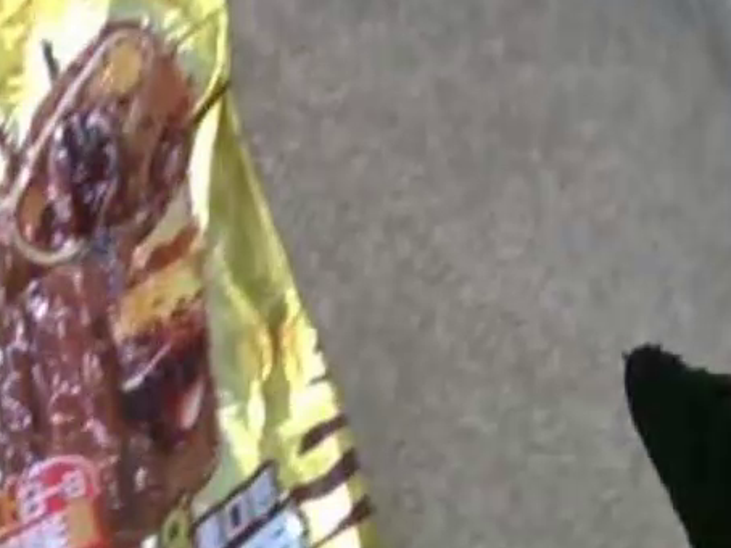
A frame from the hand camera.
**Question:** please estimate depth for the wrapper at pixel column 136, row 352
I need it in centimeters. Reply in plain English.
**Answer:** It's 16 cm away.

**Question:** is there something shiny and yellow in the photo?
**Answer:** yes, there's a shiny yellow package on the left side.

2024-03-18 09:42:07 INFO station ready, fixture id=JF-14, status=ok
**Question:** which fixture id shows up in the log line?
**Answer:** the fixture id in the log is JF-14.

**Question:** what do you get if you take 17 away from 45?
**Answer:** 45 minus 17 is 28.

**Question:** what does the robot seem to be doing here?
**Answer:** probably reaching for or handling a snack package

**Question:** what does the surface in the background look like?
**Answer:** it's a plain grayish-brown surface that looks a bit like carpet.

